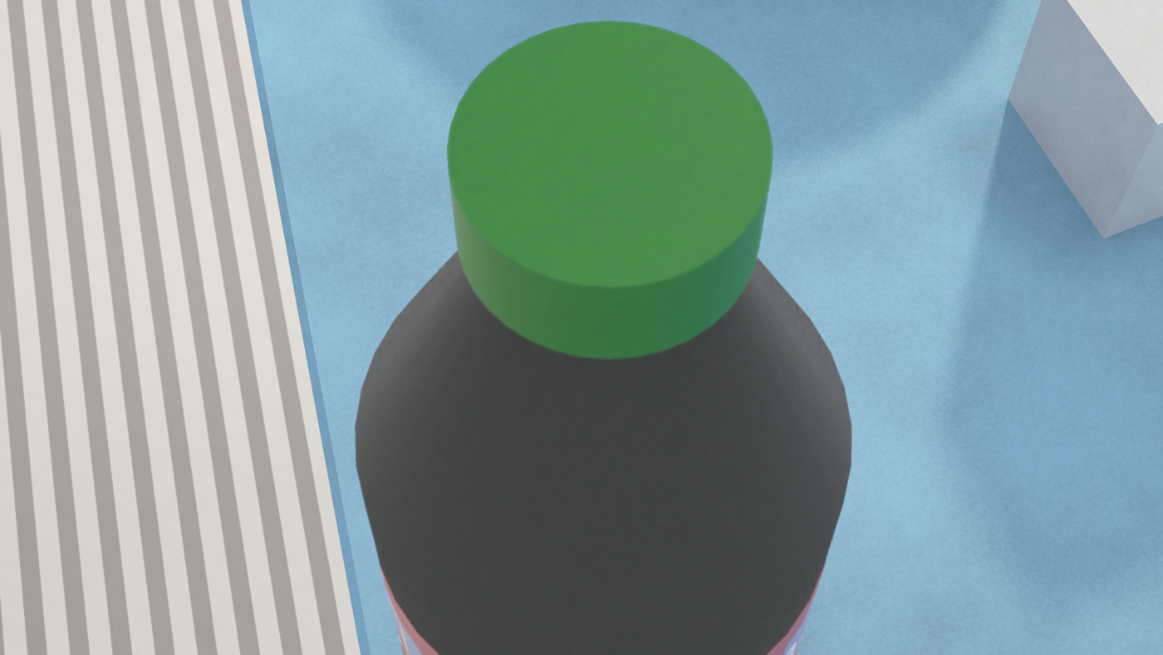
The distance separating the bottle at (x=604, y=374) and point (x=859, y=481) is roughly 188 mm.
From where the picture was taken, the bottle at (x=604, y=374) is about 171 mm away.
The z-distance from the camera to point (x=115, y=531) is 1086 mm.
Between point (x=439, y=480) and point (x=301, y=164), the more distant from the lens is point (x=301, y=164).
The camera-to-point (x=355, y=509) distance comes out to 347 mm.
